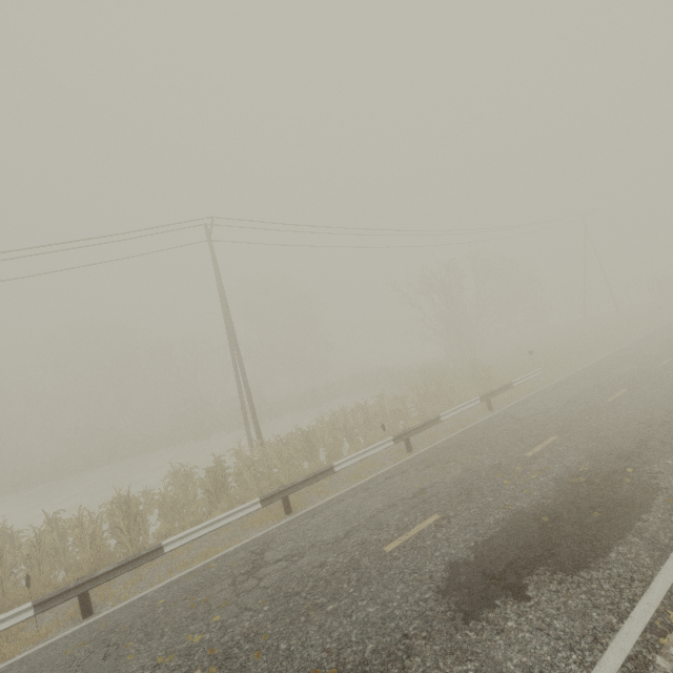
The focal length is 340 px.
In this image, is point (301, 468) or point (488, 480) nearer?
point (488, 480)

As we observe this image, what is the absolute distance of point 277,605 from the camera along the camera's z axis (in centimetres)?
604

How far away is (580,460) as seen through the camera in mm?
8336

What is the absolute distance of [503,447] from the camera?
10.3m

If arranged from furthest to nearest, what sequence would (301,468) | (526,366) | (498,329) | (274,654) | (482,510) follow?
(498,329) > (526,366) > (301,468) > (482,510) > (274,654)

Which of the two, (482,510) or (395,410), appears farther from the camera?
(395,410)

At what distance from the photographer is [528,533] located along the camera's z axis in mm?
6234

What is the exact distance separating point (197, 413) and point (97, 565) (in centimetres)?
2646

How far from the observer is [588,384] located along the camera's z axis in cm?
1454

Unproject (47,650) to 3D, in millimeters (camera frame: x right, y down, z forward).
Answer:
(-5670, 6165, 6609)

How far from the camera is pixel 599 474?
7531 mm

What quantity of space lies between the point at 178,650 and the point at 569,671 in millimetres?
5757

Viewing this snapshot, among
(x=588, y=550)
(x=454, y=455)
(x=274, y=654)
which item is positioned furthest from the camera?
(x=454, y=455)

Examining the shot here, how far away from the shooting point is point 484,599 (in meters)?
5.07

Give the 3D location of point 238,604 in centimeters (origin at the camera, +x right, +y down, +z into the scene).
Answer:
(-186, 506, 636)

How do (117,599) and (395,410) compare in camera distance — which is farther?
(395,410)

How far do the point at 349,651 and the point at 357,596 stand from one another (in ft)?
3.26

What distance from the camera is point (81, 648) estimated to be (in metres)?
6.36

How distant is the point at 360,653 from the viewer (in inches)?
185
